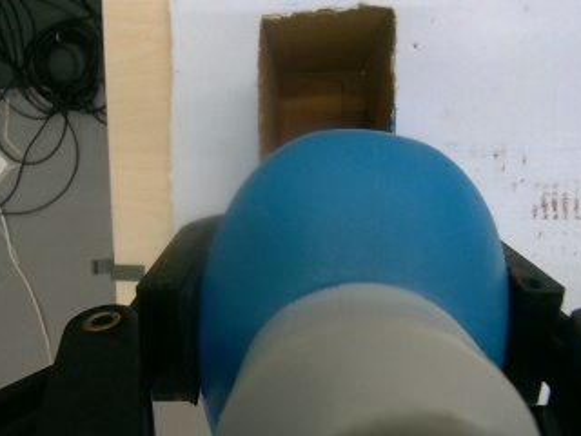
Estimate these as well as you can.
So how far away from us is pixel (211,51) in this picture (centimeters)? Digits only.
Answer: 45
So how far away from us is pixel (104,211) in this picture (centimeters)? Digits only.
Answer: 113
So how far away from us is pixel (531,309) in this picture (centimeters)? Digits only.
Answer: 7
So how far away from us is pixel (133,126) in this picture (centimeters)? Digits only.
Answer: 48
